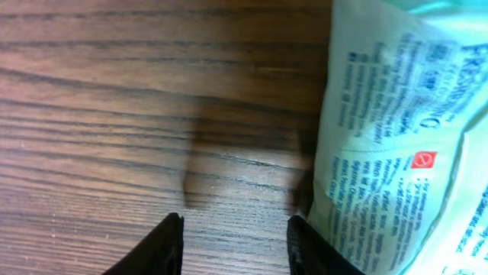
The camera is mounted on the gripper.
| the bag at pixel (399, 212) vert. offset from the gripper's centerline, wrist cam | up 2.4 cm |
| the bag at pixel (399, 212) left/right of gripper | right |
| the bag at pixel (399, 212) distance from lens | 6.7 cm |
